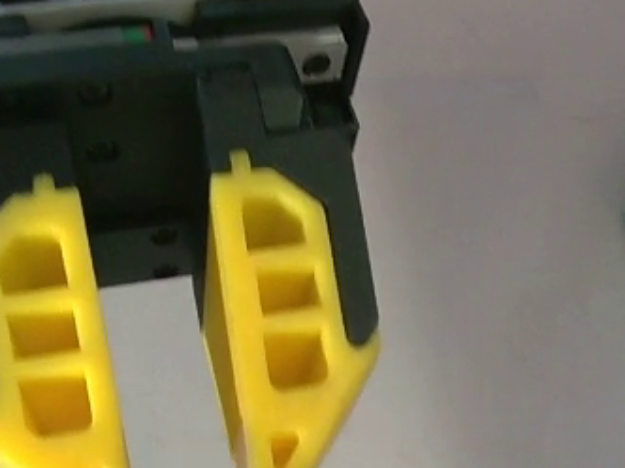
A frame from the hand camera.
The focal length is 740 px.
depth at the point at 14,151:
0.130 m.
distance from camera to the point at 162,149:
0.151 m.
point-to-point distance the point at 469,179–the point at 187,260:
0.344 m.
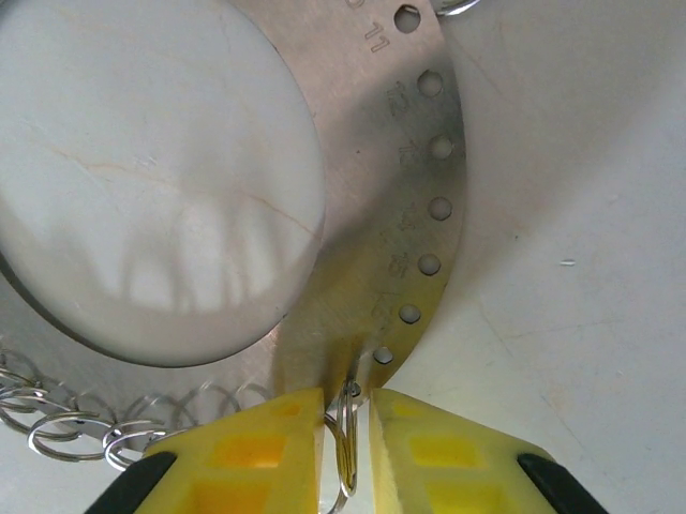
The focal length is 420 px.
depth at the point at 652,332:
0.082 m.
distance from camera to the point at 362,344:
0.092 m.
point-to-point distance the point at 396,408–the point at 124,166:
0.076 m.
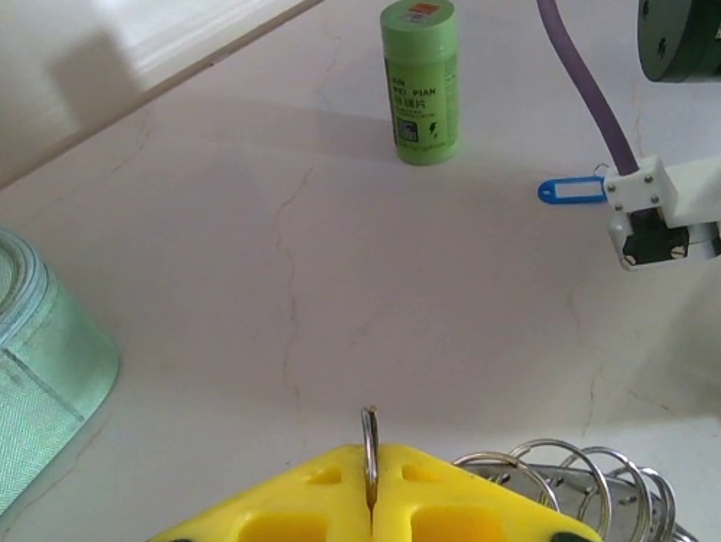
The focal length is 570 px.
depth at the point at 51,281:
0.292 m.
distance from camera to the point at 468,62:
0.518 m.
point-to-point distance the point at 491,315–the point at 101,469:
0.229 m.
